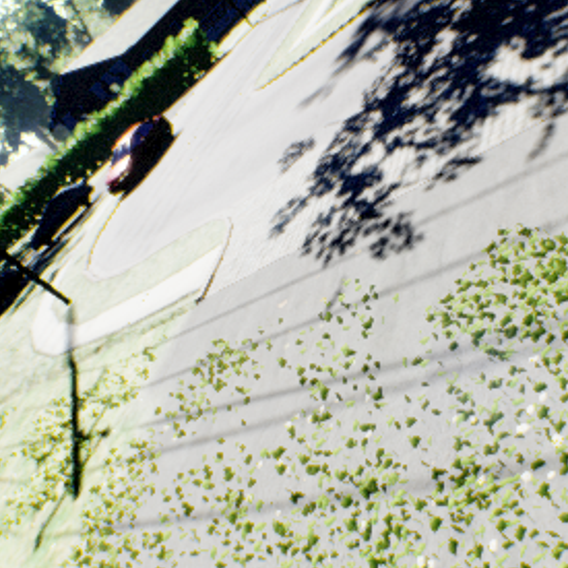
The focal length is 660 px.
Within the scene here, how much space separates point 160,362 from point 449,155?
6.34 meters

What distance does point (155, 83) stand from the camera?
155 ft

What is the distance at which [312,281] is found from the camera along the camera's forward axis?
31.6 feet

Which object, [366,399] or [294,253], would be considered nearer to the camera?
[366,399]

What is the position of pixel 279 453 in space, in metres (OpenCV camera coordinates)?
(-0.02, 1.82, 7.17)

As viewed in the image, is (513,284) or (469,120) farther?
(469,120)

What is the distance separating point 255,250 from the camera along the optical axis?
12.4m

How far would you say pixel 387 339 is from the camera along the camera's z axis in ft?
23.4

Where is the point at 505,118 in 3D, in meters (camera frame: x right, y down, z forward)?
(2.96, -2.21, 8.52)

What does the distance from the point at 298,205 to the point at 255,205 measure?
235 centimetres

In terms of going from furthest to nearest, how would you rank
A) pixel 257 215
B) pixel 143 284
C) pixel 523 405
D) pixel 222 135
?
pixel 222 135 → pixel 143 284 → pixel 257 215 → pixel 523 405

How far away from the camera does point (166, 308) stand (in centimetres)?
1382

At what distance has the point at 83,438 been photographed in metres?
12.3

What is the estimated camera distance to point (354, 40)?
18742mm

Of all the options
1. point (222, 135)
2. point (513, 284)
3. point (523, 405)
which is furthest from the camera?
point (222, 135)

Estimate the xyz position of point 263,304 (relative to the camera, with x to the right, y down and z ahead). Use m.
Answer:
(-0.28, 0.31, 10.43)

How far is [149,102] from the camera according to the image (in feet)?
159

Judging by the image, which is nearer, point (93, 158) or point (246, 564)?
point (246, 564)

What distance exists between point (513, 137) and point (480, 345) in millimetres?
3489

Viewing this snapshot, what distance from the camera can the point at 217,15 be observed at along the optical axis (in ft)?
201

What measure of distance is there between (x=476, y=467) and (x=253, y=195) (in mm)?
11045

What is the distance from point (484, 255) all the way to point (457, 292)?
20.9 inches

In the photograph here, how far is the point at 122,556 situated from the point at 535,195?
255 inches
